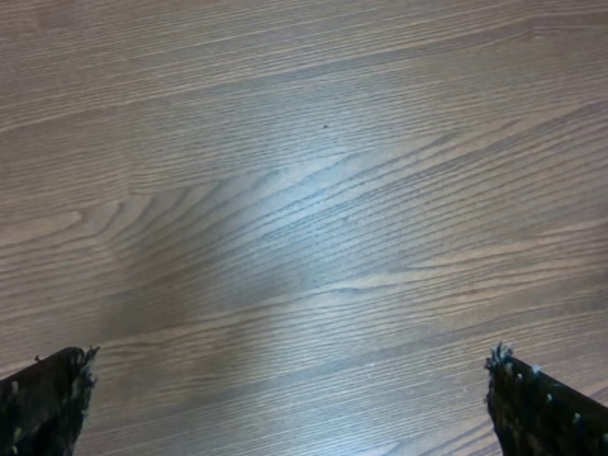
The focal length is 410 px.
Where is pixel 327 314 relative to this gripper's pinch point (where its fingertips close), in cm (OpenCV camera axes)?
(2.5, 5.0, 30.2)

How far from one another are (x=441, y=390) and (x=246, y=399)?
0.627ft

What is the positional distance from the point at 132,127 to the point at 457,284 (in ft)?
1.151

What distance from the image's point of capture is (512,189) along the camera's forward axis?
1.393ft

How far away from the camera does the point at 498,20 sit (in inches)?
16.98

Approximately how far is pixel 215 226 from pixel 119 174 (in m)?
0.102

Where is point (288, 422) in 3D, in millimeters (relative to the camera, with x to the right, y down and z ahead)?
(-15, 184, 389)

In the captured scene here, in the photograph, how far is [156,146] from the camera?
0.385 meters

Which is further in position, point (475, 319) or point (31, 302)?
point (475, 319)

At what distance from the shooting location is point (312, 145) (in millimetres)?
402

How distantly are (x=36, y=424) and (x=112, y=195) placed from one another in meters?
0.335

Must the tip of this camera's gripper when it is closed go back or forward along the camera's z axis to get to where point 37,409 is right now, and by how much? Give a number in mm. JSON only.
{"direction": "back", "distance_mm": 20}

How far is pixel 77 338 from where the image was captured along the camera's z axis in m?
0.369

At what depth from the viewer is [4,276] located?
36.4 cm

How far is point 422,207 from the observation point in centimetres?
41.3

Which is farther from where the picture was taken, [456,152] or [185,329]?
[456,152]

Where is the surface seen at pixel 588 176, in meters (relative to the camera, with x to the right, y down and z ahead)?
(0.299, -0.054, 0.435)

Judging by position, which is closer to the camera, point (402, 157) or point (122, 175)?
point (122, 175)

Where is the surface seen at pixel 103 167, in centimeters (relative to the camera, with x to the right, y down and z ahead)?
(-18.7, -5.6, 37.9)

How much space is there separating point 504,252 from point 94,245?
0.400 meters

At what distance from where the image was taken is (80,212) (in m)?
0.375

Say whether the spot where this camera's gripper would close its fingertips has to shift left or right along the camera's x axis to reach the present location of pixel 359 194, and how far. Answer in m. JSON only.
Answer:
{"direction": "right", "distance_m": 0.057}

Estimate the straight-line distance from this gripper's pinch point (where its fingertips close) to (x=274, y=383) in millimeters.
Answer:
315

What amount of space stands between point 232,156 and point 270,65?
0.098 m

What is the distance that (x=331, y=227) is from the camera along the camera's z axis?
401 mm
